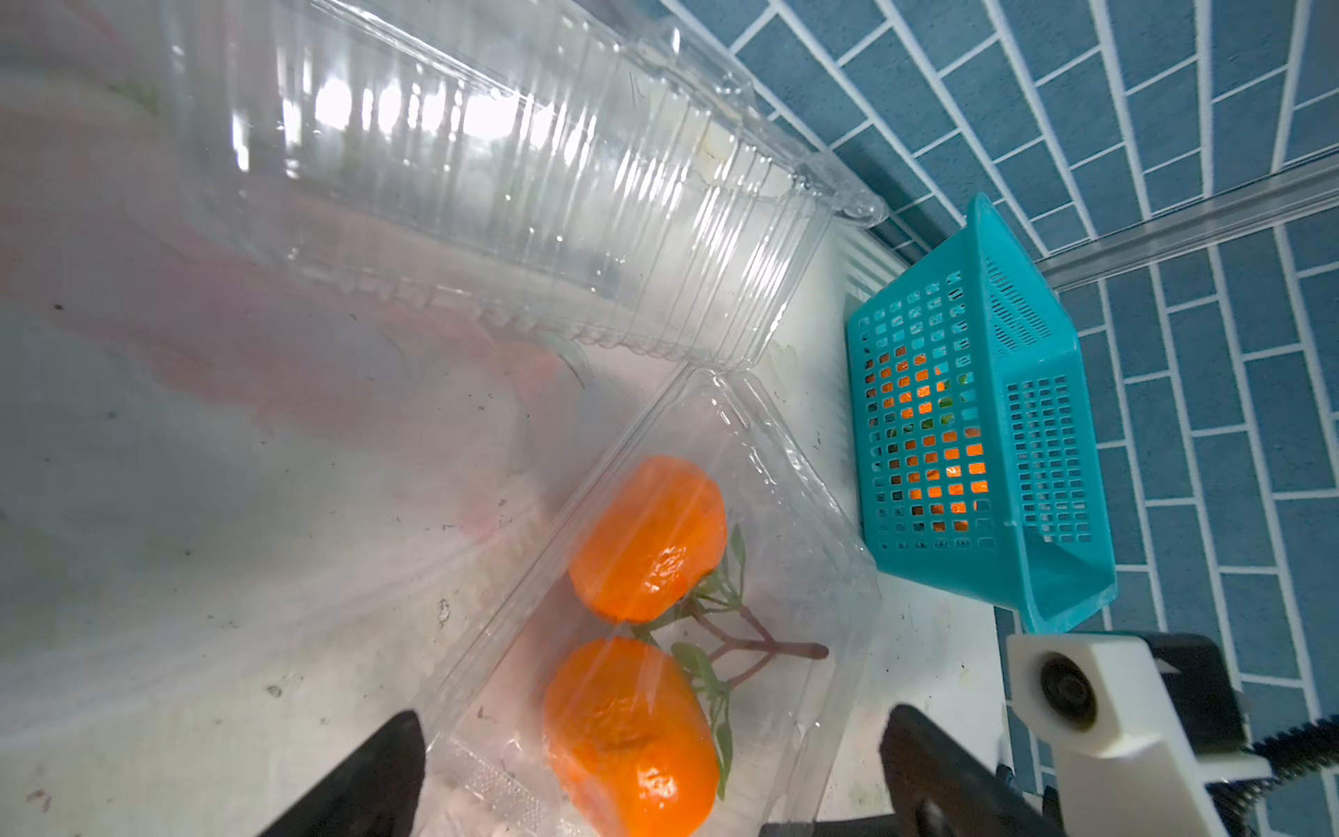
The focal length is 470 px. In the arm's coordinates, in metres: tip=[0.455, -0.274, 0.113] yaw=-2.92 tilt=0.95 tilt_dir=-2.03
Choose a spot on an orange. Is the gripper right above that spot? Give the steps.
Orange: at (653, 547)
Where the gripper would land: (473, 644)
Error right in the image ~ 0.064 m
Error up in the image ~ 0.032 m
Image right, in the arm's axes = (cos(yaw), sin(yaw)) = (cos(-2.92), sin(-2.92)) = (-0.976, -0.220)
Image up, in the arm's axes = (-sin(yaw), cos(yaw)) = (0.220, -0.976)
Move = error right * image right + error up * image up = 0.064 * (-0.976, -0.220) + 0.032 * (0.220, -0.976) = (-0.055, -0.045) m
Target = tip + move = (0.455, -0.274) + (-0.055, -0.045) = (0.400, -0.319) m
Length of the move = sqrt((-0.055)**2 + (-0.045)**2) = 0.071 m
Lined up (within 0.02 m)? 0.071 >= 0.02, so no
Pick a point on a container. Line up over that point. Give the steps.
Container: at (471, 114)
Where the gripper would land: (473, 644)
Error right in the image ~ -0.021 m
Error up in the image ~ 0.188 m
Image right, in the arm's axes = (cos(yaw), sin(yaw)) = (cos(-2.92), sin(-2.92)) = (-0.976, -0.220)
Image up, in the arm's axes = (-sin(yaw), cos(yaw)) = (0.220, -0.976)
Move = error right * image right + error up * image up = -0.021 * (-0.976, -0.220) + 0.188 * (0.220, -0.976) = (0.062, -0.179) m
Target = tip + move = (0.455, -0.274) + (0.062, -0.179) = (0.517, -0.453) m
Length of the move = sqrt(0.062**2 + (-0.179)**2) = 0.189 m
Lined up before the move (within 0.02 m)? 0.189 >= 0.02, so no
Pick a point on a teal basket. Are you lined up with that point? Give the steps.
Teal basket: at (983, 503)
Where the gripper would land: (473, 644)
Error right in the image ~ 0.263 m
Error up in the image ~ 0.056 m
Image right, in the arm's axes = (cos(yaw), sin(yaw)) = (cos(-2.92), sin(-2.92)) = (-0.976, -0.220)
Image up, in the arm's axes = (-sin(yaw), cos(yaw)) = (0.220, -0.976)
Move = error right * image right + error up * image up = 0.263 * (-0.976, -0.220) + 0.056 * (0.220, -0.976) = (-0.244, -0.113) m
Target = tip + move = (0.455, -0.274) + (-0.244, -0.113) = (0.211, -0.387) m
Length of the move = sqrt((-0.244)**2 + (-0.113)**2) = 0.269 m
Lined up (within 0.02 m)? 0.269 >= 0.02, so no
